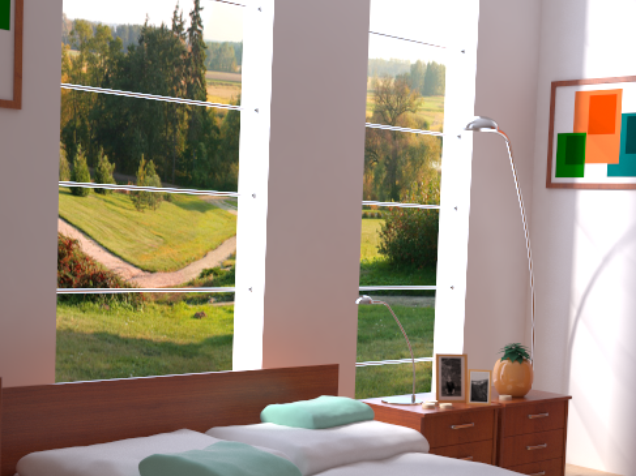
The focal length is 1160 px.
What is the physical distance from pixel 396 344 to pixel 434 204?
929mm

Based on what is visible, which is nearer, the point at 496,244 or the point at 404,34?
the point at 496,244

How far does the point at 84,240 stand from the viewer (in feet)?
21.1

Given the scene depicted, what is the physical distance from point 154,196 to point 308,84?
214 centimetres

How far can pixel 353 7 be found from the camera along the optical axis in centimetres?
487

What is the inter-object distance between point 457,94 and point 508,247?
30.6 inches

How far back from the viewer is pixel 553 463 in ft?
15.6

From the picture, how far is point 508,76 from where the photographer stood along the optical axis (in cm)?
554

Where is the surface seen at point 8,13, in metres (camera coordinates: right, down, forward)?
(-0.99, -0.72, 3.89)

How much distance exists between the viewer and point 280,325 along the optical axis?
15.3ft

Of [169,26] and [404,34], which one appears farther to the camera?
[404,34]

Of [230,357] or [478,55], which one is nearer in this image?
[478,55]

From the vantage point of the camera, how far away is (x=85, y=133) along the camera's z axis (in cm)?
642

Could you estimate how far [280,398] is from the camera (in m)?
4.36

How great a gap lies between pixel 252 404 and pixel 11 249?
40.2 inches

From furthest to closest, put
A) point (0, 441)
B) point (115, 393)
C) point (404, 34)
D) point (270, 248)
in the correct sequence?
point (404, 34) → point (270, 248) → point (115, 393) → point (0, 441)

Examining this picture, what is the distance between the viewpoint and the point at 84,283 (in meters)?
6.43

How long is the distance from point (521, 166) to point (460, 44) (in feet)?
2.18

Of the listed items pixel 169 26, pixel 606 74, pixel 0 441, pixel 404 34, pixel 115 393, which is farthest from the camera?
pixel 404 34

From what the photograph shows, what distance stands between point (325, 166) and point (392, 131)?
252cm

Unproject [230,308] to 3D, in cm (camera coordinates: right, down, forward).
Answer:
(-51, 42, 689)

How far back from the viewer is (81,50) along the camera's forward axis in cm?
639

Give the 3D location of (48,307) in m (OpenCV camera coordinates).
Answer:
(-0.91, 0.24, 4.02)
